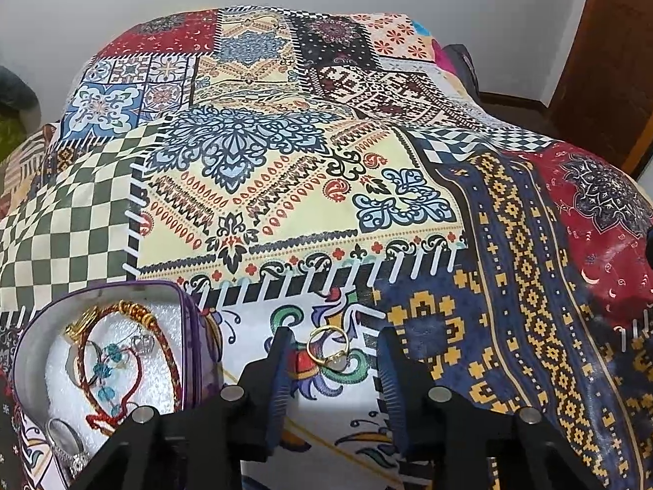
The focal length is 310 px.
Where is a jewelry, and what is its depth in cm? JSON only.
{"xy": [329, 362], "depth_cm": 12.5}
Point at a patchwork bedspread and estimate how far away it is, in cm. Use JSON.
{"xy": [307, 169], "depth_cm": 15.7}
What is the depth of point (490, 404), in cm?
11.7
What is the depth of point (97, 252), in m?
0.13
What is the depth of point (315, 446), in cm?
10.4
